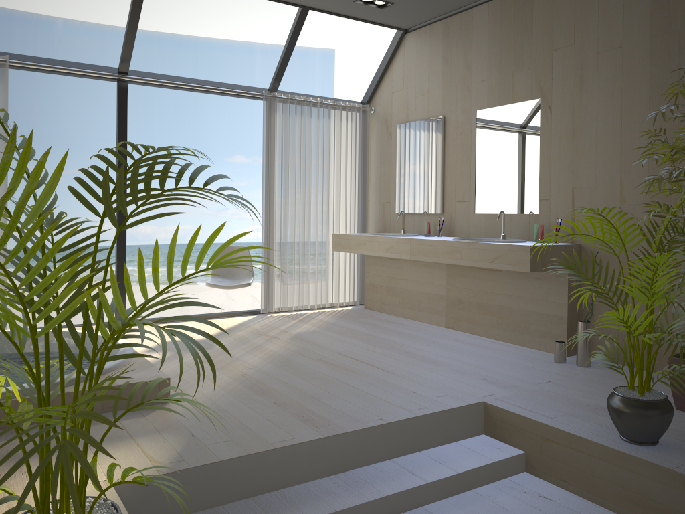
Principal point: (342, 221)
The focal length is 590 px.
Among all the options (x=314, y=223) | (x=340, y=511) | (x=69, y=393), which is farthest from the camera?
(x=314, y=223)

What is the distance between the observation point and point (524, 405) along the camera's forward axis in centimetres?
301

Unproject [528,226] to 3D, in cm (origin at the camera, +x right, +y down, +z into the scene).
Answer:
(142, 4, 451)

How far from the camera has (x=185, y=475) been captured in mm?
2208

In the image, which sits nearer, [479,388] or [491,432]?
[491,432]

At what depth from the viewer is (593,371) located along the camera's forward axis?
371 cm

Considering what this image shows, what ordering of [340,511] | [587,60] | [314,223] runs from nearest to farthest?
[340,511] < [587,60] < [314,223]

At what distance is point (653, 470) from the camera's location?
2.32 m

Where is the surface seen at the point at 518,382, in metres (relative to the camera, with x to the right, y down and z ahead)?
(1.02, 0.93, 3.43)

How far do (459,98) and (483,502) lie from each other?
11.4 ft

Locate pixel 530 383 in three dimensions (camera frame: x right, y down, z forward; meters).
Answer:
(1.08, 0.93, 3.41)

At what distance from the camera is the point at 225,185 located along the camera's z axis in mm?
15620

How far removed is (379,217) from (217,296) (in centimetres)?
1039

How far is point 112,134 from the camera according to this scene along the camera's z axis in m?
14.6

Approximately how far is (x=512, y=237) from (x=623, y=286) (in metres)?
2.03

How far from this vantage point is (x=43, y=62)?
460 centimetres

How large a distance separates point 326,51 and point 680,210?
14.0 metres

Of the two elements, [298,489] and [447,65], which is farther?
[447,65]

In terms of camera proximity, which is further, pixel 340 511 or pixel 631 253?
pixel 631 253

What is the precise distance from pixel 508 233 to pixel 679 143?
177cm

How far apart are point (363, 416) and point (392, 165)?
3.47m

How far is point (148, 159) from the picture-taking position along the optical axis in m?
1.56

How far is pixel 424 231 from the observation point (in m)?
5.51
